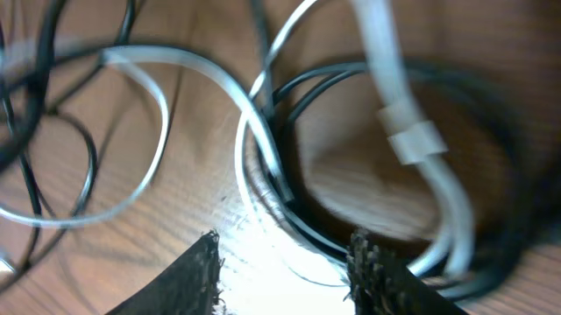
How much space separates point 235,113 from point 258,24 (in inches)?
1.73

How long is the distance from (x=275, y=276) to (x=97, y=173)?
134mm

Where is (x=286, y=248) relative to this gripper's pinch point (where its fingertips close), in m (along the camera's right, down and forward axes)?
(0.004, 0.011, 0.048)

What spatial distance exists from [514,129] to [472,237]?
4.5cm

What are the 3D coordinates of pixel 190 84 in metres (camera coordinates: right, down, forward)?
(-0.047, -0.039, 0.154)

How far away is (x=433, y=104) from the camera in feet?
0.37

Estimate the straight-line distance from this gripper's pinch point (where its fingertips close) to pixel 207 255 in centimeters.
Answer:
2.4

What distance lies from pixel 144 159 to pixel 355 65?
0.13m

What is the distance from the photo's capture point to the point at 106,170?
0.18m

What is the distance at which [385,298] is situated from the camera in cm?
6.0

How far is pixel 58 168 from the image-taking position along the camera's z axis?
201 mm

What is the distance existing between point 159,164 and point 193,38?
7.4 centimetres

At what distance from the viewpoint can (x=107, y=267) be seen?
193mm

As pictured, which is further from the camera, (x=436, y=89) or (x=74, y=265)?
(x=74, y=265)

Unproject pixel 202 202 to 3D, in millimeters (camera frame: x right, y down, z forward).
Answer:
(-42, 26, 158)

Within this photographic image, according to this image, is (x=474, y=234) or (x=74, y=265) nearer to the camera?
(x=474, y=234)

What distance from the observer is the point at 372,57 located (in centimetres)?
12.0

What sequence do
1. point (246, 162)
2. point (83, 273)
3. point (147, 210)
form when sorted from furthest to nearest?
point (83, 273) → point (147, 210) → point (246, 162)

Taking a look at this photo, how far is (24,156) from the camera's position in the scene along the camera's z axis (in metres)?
0.21

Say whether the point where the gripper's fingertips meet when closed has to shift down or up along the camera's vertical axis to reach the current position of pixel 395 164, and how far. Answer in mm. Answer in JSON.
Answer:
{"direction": "up", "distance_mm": 31}

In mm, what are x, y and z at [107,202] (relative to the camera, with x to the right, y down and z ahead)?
(-112, 31, 186)

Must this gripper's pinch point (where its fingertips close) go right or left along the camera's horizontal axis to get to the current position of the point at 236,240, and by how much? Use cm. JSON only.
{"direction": "left", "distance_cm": 2.2}

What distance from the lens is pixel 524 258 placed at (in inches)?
4.24

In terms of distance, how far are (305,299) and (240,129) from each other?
92 millimetres

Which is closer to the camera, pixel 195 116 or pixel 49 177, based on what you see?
pixel 195 116

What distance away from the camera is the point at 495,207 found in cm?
10.9

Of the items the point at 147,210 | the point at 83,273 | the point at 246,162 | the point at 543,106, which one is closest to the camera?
the point at 543,106
